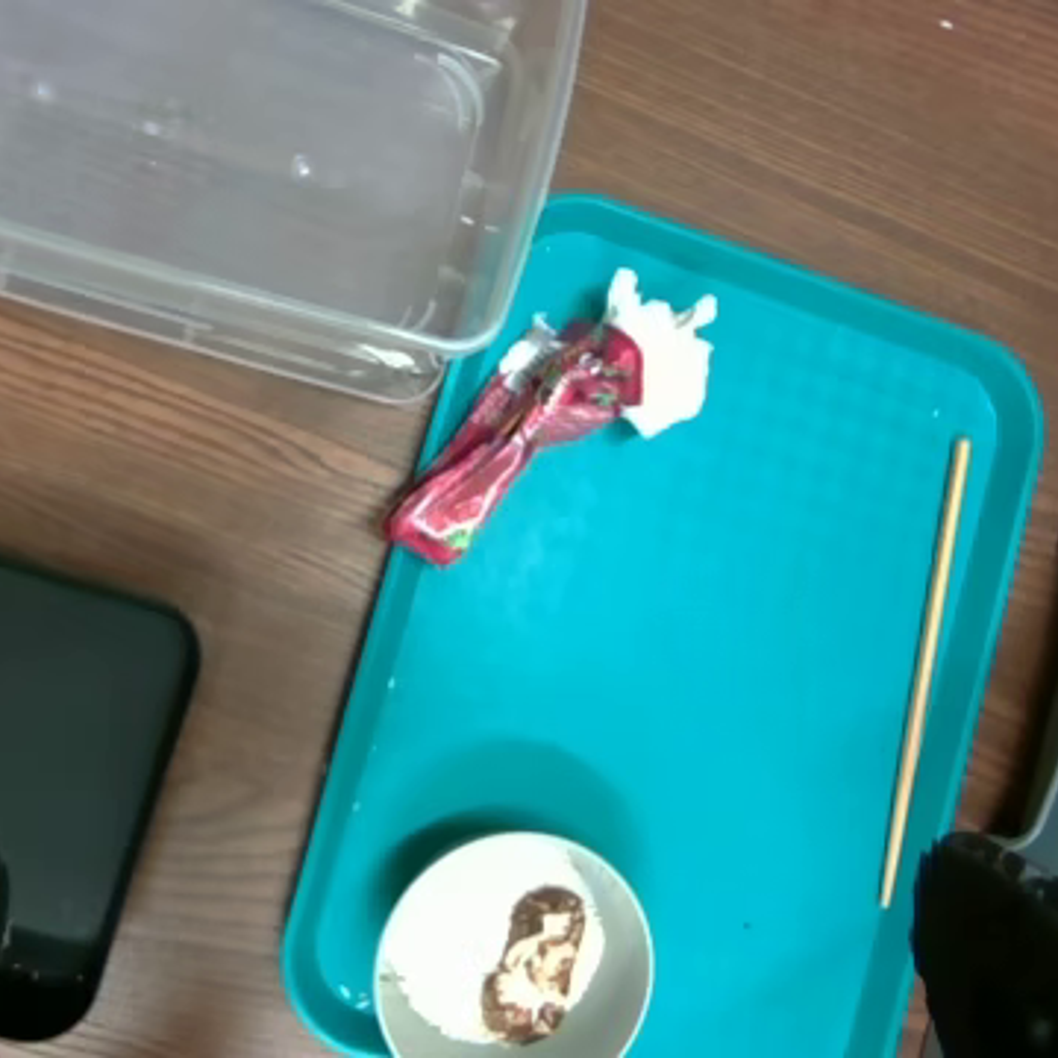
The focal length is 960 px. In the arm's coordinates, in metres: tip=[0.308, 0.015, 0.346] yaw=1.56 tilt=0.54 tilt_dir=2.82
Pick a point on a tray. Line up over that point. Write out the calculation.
Tray: at (627, 692)
Spot straight below the gripper: (323, 645)
Error right in the image ≈ 0.145 m
Error up in the image ≈ -0.023 m
Image right, in the arm's axes = (cos(yaw), sin(yaw)) = (cos(1.56), sin(1.56)) = (0.011, 1.000)
Image up, in the arm's axes = (-sin(yaw), cos(yaw)) = (-1.000, 0.011)
Move = error right · image right + error up · image up = 0.145 · (0.011, 1.000) + (-0.023) · (-1.000, 0.011) = (0.025, 0.145) m
New position = tip + move = (0.308, 0.015) + (0.025, 0.145) = (0.333, 0.160) m
Distance to move = √(0.025² + 0.145²) = 0.147 m
Lined up already (within 0.02 m)? 0.147 ≥ 0.02, so no
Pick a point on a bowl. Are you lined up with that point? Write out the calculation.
Bowl: at (445, 930)
Spot straight below the gripper: (323, 645)
Error right in the image ≈ 0.054 m
Error up in the image ≈ -0.127 m
Image right, in the arm's axes = (cos(yaw), sin(yaw)) = (cos(1.56), sin(1.56)) = (0.011, 1.000)
Image up, in the arm's axes = (-sin(yaw), cos(yaw)) = (-1.000, 0.011)
Move = error right · image right + error up · image up = 0.054 · (0.011, 1.000) + (-0.127) · (-1.000, 0.011) = (0.128, 0.053) m
New position = tip + move = (0.308, 0.015) + (0.128, 0.053) = (0.436, 0.068) m
Distance to move = √(0.128² + 0.053²) = 0.139 m
Lined up (within 0.02 m)? 0.139 ≥ 0.02, so no
